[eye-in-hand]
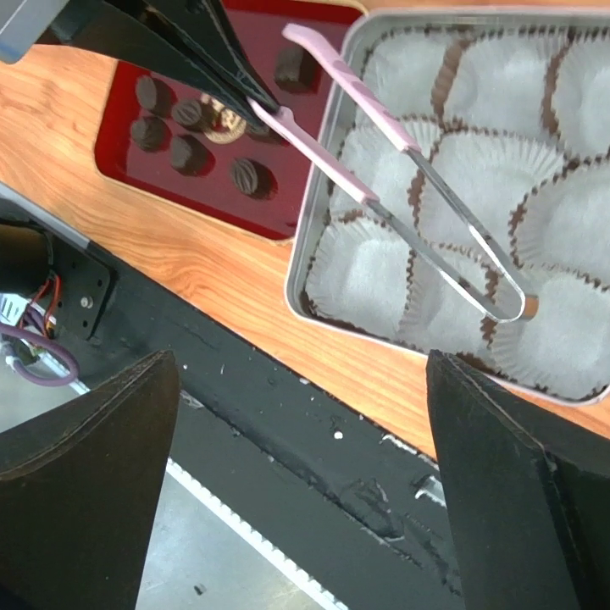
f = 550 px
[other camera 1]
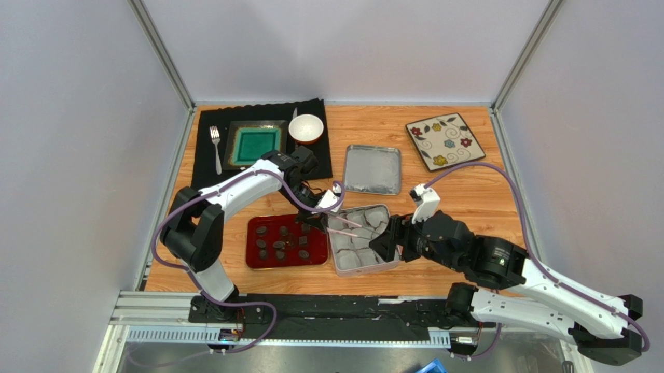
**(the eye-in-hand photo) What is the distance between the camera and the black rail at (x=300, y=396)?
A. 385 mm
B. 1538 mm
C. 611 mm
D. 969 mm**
A. 385 mm

